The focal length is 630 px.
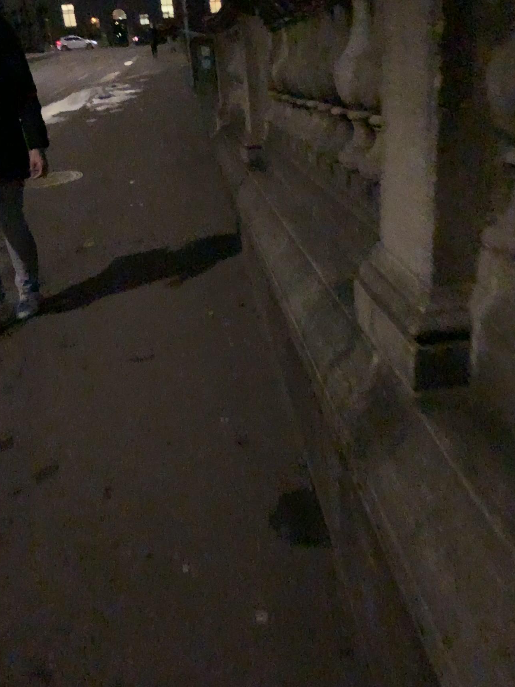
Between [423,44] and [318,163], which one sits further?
[318,163]

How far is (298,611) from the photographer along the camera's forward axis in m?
1.58

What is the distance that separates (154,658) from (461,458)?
3.07 ft

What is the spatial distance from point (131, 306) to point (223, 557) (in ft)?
6.36

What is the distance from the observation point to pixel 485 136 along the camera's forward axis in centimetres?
101

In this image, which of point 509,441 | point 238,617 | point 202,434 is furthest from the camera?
point 202,434

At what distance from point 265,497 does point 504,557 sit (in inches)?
45.6

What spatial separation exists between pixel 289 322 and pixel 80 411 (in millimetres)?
1010

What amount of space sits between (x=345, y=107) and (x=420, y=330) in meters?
1.33

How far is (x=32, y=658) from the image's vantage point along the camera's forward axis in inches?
60.7

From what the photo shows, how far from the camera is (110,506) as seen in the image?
200 cm

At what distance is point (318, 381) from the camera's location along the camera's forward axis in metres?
1.66

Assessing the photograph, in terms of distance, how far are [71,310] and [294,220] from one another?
1484 millimetres

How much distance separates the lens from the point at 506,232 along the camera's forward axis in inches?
42.4

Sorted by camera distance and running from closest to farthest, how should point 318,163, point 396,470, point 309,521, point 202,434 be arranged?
point 396,470 → point 309,521 → point 202,434 → point 318,163

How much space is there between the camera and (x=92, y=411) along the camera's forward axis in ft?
8.26

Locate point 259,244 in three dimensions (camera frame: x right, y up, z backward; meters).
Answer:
(0.01, 0.44, -2.78)

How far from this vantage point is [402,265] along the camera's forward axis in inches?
49.9

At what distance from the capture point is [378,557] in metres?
1.18

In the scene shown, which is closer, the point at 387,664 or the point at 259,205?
the point at 387,664

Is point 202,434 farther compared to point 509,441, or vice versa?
point 202,434

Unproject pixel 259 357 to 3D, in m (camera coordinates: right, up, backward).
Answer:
(0.01, -0.06, -2.74)

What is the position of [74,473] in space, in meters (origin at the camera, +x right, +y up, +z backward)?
(-0.62, -0.44, -2.17)
